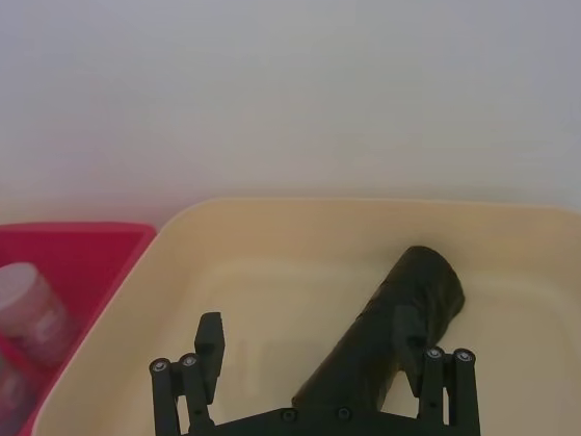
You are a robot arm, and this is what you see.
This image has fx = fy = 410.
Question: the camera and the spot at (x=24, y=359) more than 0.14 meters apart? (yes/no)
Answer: yes

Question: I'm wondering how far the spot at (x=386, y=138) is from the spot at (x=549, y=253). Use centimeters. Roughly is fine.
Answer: They're about 16 centimeters apart.

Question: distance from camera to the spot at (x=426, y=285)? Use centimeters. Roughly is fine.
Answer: 31 centimeters or so.

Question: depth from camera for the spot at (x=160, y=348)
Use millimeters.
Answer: About 345 millimeters from the camera.

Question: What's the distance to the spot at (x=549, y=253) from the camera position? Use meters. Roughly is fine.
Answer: I'd say 0.32 meters.

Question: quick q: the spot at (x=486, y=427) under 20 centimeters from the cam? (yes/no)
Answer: no

